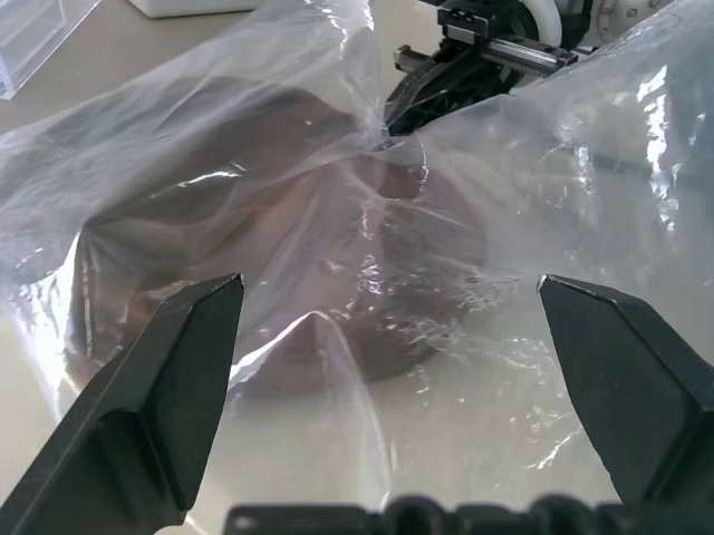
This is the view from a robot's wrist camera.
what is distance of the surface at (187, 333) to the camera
7.1 cm

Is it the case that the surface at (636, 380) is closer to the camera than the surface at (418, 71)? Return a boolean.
True

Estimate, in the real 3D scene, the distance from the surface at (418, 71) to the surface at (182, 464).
18.6 cm

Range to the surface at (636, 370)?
7.1 cm

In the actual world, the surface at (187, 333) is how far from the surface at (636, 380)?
7.3 cm

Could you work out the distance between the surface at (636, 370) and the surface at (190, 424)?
7.3 cm

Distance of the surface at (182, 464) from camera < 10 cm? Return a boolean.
True

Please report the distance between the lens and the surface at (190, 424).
7.2 cm

